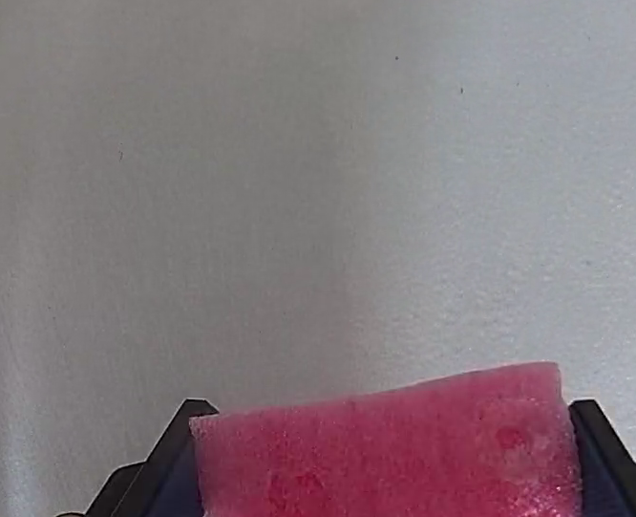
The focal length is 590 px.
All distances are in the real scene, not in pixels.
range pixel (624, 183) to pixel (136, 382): 19.6 cm.
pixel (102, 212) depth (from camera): 20.5 cm.
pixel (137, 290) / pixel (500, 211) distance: 13.2 cm.
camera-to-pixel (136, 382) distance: 20.2 cm.
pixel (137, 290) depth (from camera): 20.3 cm.
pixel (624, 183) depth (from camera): 20.1 cm.
